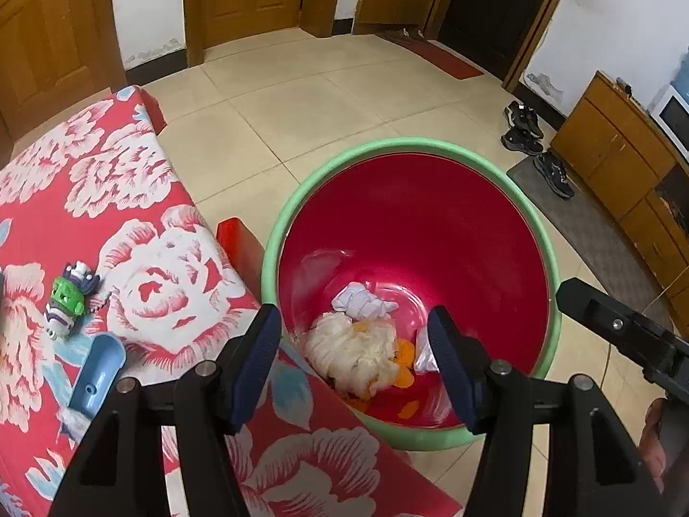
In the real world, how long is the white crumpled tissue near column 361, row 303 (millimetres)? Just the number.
71
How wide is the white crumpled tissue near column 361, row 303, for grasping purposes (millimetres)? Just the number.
46
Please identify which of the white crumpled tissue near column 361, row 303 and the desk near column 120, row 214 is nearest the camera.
desk
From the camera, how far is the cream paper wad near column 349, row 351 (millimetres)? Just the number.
351
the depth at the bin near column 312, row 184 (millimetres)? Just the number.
231
